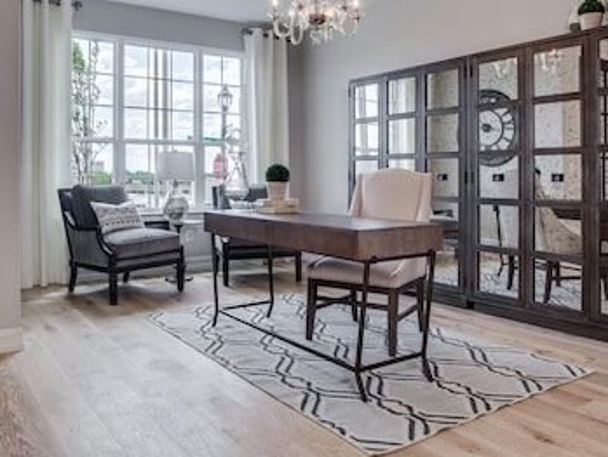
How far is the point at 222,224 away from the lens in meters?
3.41

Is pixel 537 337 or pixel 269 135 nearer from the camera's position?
pixel 537 337

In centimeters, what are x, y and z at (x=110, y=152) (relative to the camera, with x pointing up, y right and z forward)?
(76, -194, 532)

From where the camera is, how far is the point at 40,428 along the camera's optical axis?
7.14 feet

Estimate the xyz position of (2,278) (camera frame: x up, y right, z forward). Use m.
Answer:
(-0.28, -1.71, 3.05)

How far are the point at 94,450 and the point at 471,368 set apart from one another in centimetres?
184

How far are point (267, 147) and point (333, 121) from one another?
31.4 inches

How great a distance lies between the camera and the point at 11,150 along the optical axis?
3.02 metres

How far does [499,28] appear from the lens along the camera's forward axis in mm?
4287

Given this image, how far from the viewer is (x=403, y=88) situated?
4.69m

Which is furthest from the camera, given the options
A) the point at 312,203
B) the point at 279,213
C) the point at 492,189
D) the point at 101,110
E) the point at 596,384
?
the point at 312,203

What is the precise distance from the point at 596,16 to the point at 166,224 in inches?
151

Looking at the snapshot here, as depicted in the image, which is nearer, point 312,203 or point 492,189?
point 492,189

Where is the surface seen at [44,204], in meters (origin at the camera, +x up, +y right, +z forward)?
(0.22, -2.34, 4.80)

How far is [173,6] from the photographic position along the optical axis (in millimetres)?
5336

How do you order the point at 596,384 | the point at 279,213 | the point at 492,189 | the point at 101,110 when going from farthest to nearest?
the point at 101,110, the point at 492,189, the point at 279,213, the point at 596,384

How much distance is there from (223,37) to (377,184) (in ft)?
11.0

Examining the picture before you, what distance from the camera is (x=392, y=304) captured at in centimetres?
285

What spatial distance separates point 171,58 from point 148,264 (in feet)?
7.82

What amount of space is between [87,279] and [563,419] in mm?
4085

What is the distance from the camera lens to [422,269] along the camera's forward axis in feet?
10.2

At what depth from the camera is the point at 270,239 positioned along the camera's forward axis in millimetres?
2995
